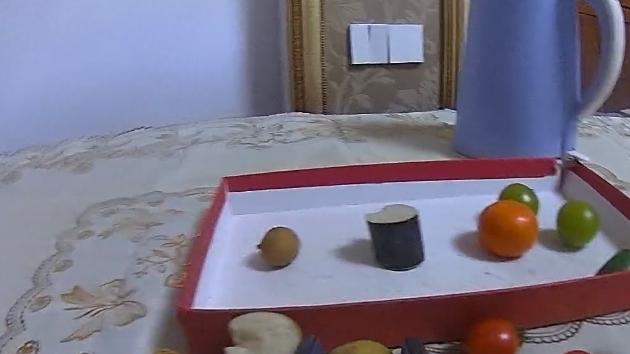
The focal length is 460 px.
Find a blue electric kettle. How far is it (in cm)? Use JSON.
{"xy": [524, 60], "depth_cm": 43.9}
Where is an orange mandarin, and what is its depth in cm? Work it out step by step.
Position in the image: (507, 228)
Edges: (508, 200), (508, 259)
Apparent size = 259 − 200 = 59 px
Real size ≈ 4.0 cm
Distance from the camera = focal length × real size ÷ apparent size = 460 × 4.0 ÷ 59 = 31.2 cm
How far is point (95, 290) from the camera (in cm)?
27.4
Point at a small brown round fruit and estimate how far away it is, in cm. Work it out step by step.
Position in the image: (279, 246)
Edges: (266, 265), (291, 230)
Apparent size = √((291 − 266)² + (265 − 230)²) = 43 px
Real size ≈ 2.8 cm
Distance from the camera = focal length × real size ÷ apparent size = 460 × 2.8 ÷ 43 = 30.0 cm
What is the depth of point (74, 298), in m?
0.264
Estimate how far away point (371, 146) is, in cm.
55.1
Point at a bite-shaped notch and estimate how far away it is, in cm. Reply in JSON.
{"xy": [262, 336], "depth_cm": 19.4}
